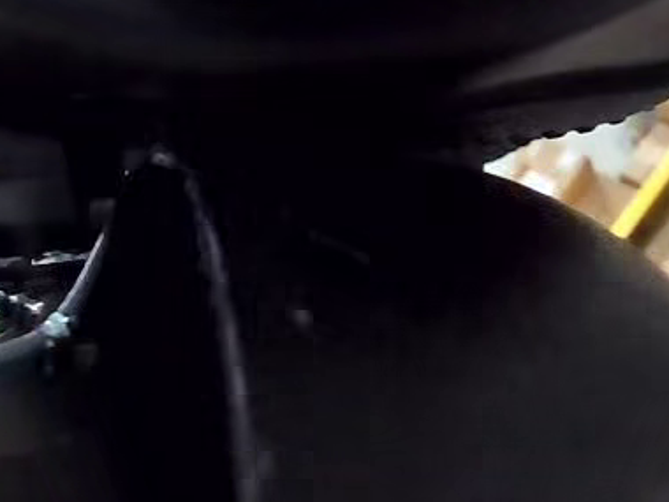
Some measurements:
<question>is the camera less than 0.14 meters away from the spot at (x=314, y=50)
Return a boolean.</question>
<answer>true</answer>
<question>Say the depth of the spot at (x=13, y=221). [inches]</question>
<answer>2.6 inches from the camera.</answer>
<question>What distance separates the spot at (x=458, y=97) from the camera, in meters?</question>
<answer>0.066 meters or so.</answer>
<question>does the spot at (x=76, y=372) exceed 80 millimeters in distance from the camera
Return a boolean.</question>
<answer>false</answer>
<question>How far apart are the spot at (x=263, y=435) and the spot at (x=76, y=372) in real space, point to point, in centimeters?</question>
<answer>I get 2.3 centimeters.</answer>
